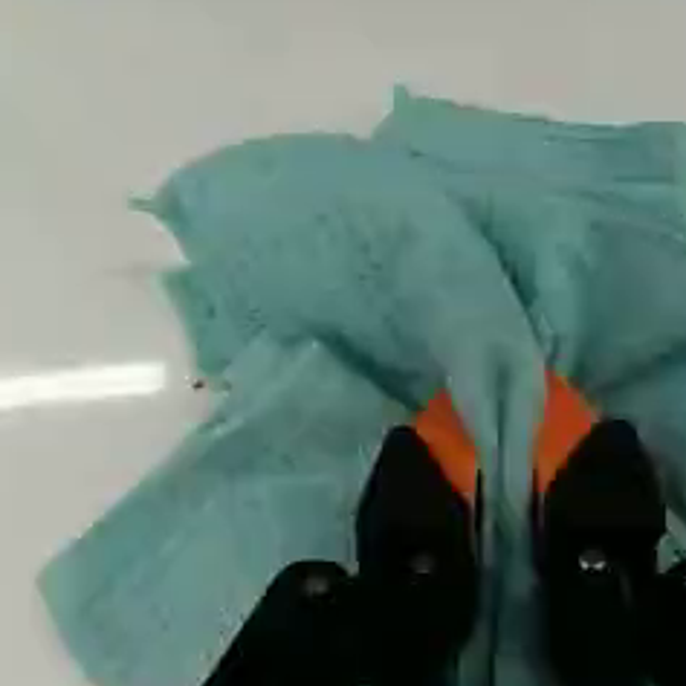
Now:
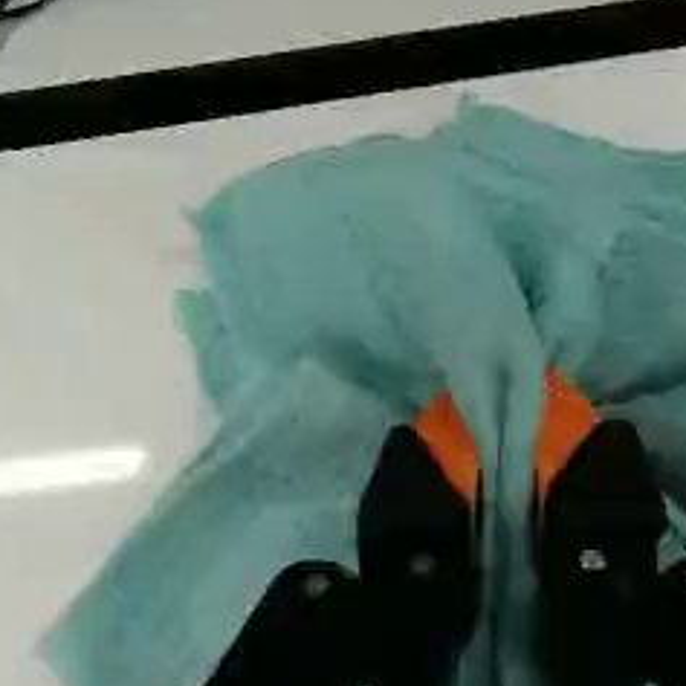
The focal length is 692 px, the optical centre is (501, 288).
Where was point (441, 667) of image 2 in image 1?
on the gripper
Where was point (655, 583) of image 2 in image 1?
on the gripper
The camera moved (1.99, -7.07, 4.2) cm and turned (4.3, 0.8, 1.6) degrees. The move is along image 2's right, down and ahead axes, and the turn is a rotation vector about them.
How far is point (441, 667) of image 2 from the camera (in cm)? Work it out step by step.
In image 1: it moves with the camera, so can't triangulate
Depth ≈ 10.9 cm
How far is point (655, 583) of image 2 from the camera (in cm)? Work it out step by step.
In image 1: it moves with the camera, so can't triangulate
Depth ≈ 12.3 cm
